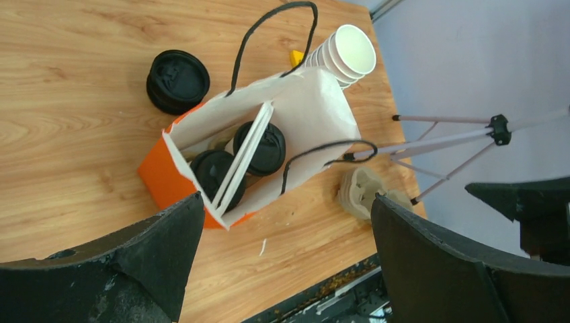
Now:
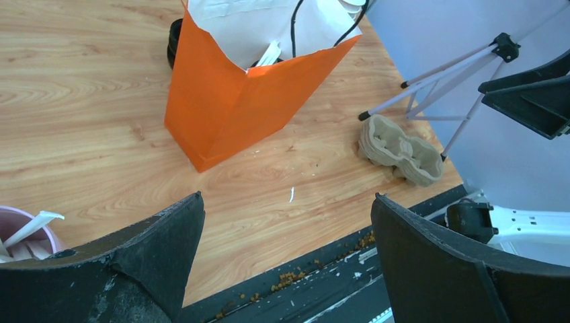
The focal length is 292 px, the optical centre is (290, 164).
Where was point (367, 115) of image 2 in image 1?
[352, 157]
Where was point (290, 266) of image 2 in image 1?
[252, 319]
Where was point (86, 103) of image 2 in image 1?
[47, 147]
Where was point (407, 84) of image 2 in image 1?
[399, 118]
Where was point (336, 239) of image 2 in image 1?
[299, 291]
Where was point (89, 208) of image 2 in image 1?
hidden
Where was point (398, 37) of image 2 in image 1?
[401, 61]
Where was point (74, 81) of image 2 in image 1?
[33, 118]
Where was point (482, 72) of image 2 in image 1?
[473, 127]
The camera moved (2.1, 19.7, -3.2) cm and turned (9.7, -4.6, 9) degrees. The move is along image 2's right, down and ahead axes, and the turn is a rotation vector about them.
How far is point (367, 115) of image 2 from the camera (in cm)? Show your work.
Match in image 1: (352, 157)
Lens distortion: small
Corrected for the turn = (352, 157) rotated by (-9.7, 4.6, -9) degrees = (380, 195)
Disparity in y = 195 - 115 = 80 px
Pixels from centre = 195 - 164 = 31 px
Depth = (focal length * move down - pixels from centre * move ahead) / disparity = (292 * 19.7 - 31 * (-3.2)) / 80 = (5752.4 - (-99.2)) / 80 = 5851.6 / 80 = 73.1 cm
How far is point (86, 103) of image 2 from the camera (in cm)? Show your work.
Match in image 1: (47, 147)
Lens distortion: small
Corrected for the turn = (47, 147) rotated by (-9.7, 4.6, -9) degrees = (85, 231)
Disparity in y = 231 - 103 = 128 px
Pixels from centre = 231 - 164 = 67 px
Depth = (focal length * move down - pixels from centre * move ahead) / disparity = (292 * 19.7 - 67 * (-3.2)) / 128 = (5752.4 - (-214.4)) / 128 = 5966.8 / 128 = 46.6 cm
